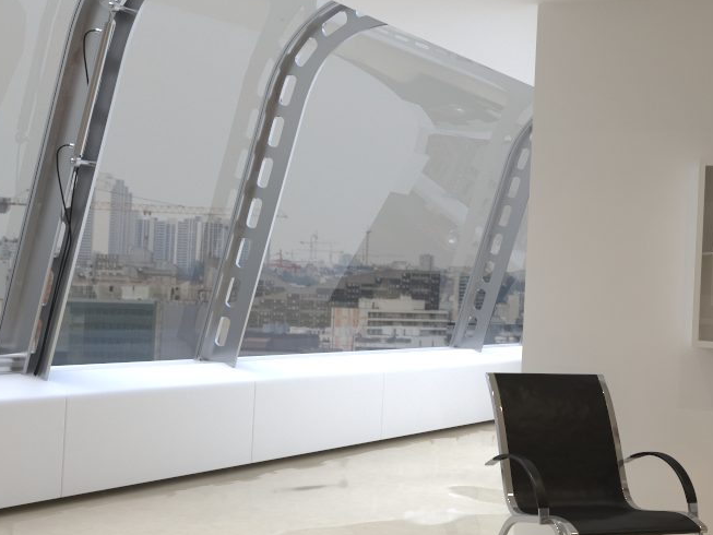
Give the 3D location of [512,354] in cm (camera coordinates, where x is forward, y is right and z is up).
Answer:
(1011, 164, -91)

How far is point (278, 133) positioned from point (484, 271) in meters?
3.46

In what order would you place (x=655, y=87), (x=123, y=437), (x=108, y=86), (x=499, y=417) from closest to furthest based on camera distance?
(x=499, y=417) < (x=655, y=87) < (x=108, y=86) < (x=123, y=437)

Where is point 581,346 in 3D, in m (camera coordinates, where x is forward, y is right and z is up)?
(5.02, 1.18, -0.42)

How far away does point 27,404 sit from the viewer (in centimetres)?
543

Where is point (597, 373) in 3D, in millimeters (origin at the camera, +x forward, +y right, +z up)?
(4981, 1259, -556)

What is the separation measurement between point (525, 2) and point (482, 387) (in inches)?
195

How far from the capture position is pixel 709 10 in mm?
4807

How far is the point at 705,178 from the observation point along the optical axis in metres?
4.63

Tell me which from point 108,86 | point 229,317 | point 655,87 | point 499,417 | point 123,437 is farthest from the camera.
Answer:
point 229,317

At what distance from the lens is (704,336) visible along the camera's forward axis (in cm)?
461

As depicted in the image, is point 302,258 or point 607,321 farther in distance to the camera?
point 302,258

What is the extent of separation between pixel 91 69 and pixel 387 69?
2.69m

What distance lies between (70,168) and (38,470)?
168 cm

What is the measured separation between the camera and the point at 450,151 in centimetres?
874

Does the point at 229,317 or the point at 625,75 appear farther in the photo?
the point at 229,317

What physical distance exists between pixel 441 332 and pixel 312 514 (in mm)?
4235

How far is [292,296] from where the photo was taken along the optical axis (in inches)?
303

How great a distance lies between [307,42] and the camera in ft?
21.9

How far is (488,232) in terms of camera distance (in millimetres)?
9669

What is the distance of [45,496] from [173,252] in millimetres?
1818

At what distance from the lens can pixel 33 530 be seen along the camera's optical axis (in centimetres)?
511

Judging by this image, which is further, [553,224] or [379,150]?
[379,150]
